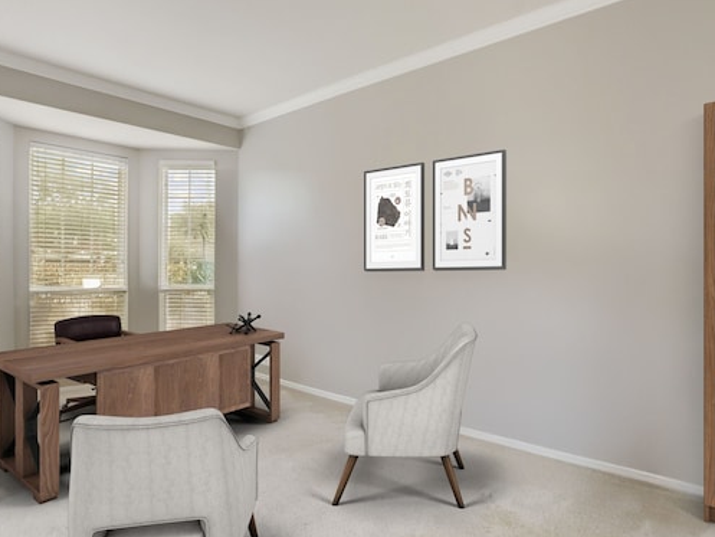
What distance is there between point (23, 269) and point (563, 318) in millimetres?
4910

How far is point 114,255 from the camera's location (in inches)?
212

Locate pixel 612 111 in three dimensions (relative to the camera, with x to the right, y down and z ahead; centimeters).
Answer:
(150, -92, 280)

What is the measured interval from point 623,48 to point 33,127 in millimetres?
5053

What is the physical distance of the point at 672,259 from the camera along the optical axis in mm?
2591

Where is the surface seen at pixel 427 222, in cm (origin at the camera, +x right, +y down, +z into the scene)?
(55, -36, 369)

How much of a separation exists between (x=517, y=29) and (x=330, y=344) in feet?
9.58

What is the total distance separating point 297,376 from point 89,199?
9.82 ft

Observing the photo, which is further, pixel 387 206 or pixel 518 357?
pixel 387 206

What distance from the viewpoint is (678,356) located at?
8.45 feet

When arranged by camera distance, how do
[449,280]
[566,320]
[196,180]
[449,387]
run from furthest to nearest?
[196,180], [449,280], [566,320], [449,387]

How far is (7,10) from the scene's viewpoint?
3.06 metres

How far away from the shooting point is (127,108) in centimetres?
445

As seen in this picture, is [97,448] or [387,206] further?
[387,206]

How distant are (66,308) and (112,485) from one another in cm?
423

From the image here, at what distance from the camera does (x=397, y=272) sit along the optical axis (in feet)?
12.8

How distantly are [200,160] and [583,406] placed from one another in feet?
15.4

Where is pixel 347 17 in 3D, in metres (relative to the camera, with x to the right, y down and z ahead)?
(-0.07, -1.63, 3.14)

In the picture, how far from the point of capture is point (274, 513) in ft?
7.60

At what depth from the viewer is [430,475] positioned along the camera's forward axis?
274 cm

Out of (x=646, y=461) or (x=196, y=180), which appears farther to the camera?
(x=196, y=180)

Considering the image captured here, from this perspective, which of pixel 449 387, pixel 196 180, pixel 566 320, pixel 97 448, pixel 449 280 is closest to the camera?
pixel 97 448

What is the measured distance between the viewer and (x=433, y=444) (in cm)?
240
